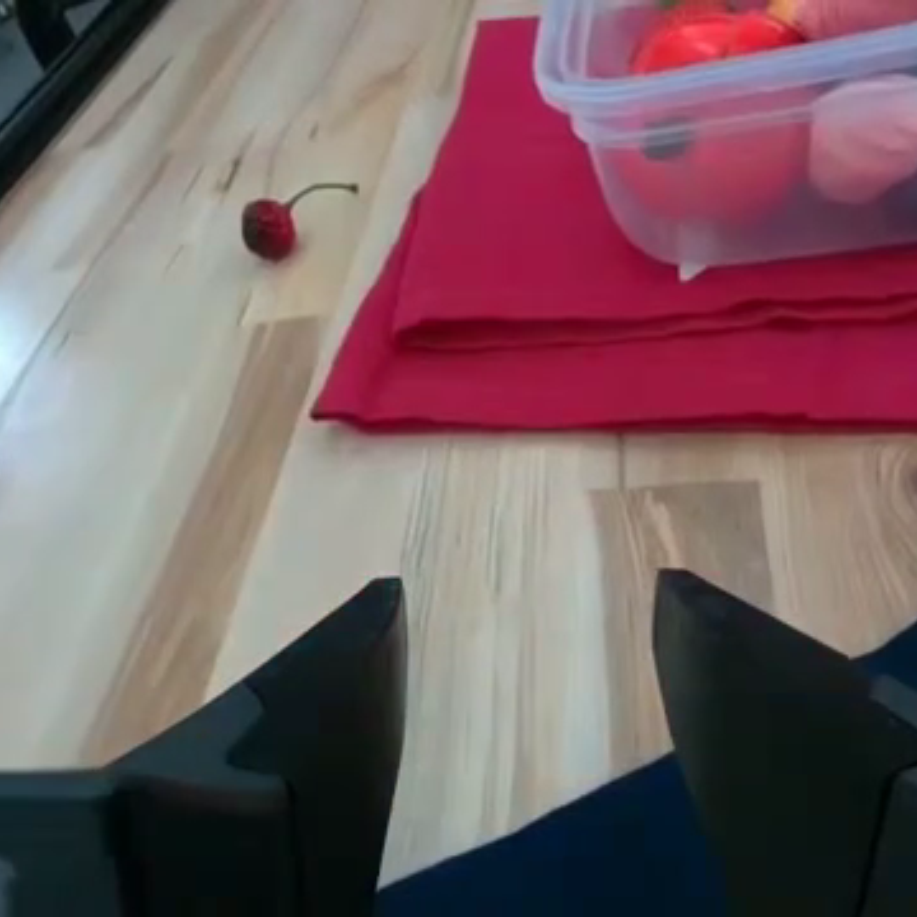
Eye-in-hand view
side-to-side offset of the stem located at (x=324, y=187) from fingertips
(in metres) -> left: 0.064 metres
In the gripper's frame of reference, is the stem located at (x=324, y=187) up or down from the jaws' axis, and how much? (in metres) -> up: 0.048 metres
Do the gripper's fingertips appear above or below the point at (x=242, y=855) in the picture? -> above
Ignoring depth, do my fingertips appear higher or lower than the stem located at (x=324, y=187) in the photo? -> lower
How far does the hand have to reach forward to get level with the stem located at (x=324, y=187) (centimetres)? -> about 27.2 centimetres
